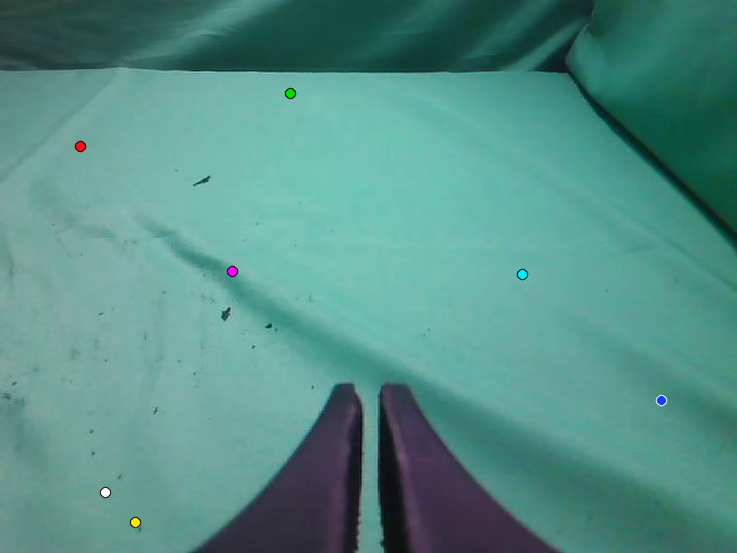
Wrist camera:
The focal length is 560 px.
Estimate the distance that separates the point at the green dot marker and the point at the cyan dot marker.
0.350 m
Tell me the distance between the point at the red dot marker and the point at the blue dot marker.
0.487 m
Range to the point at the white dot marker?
0.245 m
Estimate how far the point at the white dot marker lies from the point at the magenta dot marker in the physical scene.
0.151 m
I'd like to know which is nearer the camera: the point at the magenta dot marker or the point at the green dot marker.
the point at the magenta dot marker
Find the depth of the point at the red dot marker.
0.503 m
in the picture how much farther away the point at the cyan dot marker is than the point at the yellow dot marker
0.120 m
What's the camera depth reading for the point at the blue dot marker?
0.277 m
